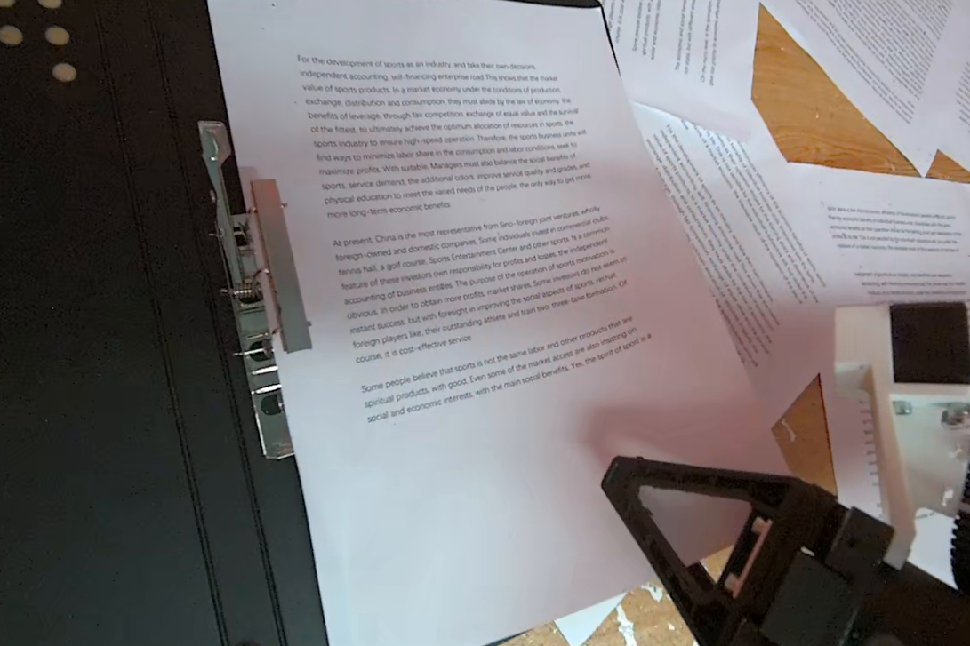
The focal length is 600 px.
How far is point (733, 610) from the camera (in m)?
0.23
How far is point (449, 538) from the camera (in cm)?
27.6
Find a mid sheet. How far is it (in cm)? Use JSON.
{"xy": [523, 347], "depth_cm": 30.7}
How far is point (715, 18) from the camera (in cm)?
40.5
